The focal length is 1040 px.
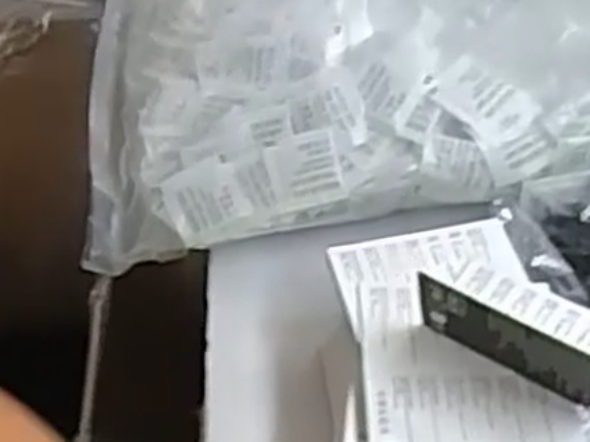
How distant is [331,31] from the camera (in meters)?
0.607

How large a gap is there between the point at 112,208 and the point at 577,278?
0.256 m

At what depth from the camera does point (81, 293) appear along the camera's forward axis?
133.5cm

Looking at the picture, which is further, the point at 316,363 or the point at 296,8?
the point at 296,8

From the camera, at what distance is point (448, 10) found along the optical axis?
0.620 m

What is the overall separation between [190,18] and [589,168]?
0.251 meters

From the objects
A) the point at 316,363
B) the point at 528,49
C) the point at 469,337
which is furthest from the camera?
the point at 528,49

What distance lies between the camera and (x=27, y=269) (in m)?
1.315

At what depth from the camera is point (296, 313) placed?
0.574 metres

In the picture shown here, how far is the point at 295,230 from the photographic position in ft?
1.931

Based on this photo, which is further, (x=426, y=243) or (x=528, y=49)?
(x=528, y=49)

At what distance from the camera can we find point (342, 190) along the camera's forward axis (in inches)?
22.74

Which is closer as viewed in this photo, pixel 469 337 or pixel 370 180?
pixel 469 337

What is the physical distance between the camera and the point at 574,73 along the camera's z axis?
60.5cm

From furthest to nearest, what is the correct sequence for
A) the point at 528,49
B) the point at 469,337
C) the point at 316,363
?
1. the point at 528,49
2. the point at 316,363
3. the point at 469,337

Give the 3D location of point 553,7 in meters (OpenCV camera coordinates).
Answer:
(0.150, -0.126, 0.629)

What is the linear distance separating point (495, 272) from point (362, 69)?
142mm

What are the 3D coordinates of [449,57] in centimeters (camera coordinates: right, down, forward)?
(8.7, -9.4, 60.6)

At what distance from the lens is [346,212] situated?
58.7 centimetres

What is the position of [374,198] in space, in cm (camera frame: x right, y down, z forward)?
(4.2, -1.3, 58.4)

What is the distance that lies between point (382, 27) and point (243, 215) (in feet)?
0.461

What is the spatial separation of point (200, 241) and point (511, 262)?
0.166 m

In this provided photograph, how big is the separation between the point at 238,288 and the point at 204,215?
44 millimetres
